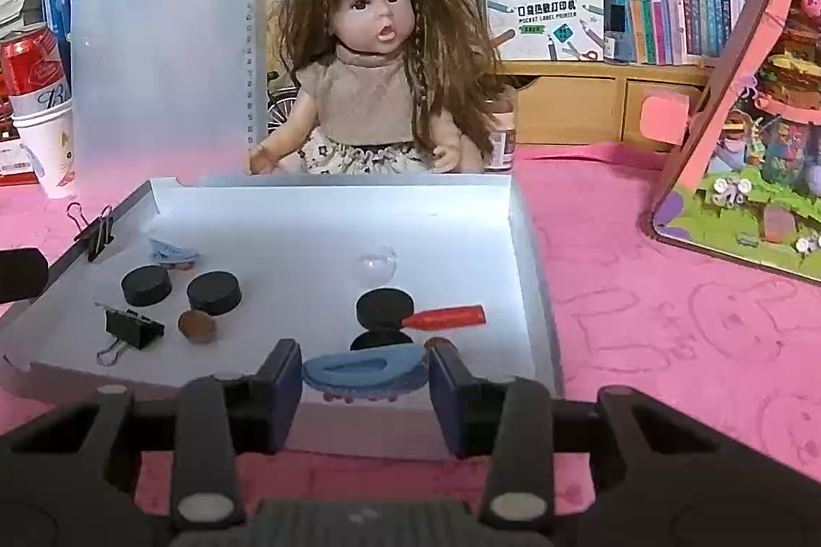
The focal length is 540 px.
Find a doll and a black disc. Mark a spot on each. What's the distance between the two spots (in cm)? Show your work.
Doll: at (388, 54), depth: about 42.4 cm
Black disc: at (384, 307), depth: about 30.7 cm
Difference across the image: about 18.7 cm
Depth difference = 42.4 - 30.7 = 11.7 cm
Straight-line distance = sqrt(difference across the image^2 + depth difference^2) = sqrt(18.7^2 + 11.7^2) = 22.1 cm
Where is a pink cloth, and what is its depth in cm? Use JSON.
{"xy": [647, 294], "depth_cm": 30.5}
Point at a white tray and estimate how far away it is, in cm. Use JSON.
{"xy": [292, 239], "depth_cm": 38.8}
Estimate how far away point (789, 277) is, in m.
0.30
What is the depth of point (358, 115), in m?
0.45
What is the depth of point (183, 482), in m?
0.06
